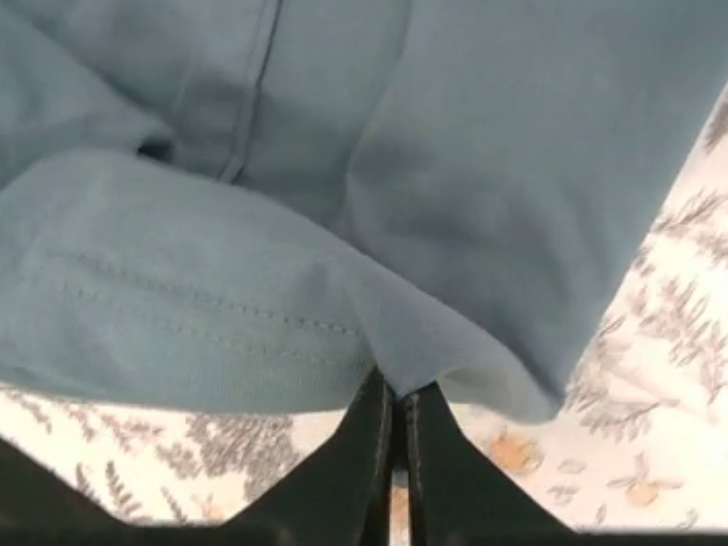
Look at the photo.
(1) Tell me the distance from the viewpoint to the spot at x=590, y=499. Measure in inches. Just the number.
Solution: 11.4
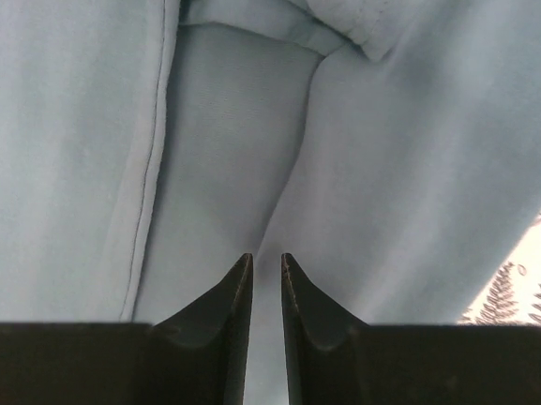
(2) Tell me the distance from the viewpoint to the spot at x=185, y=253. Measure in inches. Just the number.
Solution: 7.0
